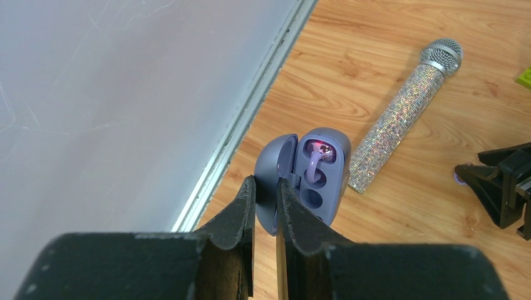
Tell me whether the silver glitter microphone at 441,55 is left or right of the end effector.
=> Right.
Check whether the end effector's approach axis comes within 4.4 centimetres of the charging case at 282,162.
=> Yes.
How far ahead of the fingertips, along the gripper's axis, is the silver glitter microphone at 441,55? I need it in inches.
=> Approx. 8.9 inches.
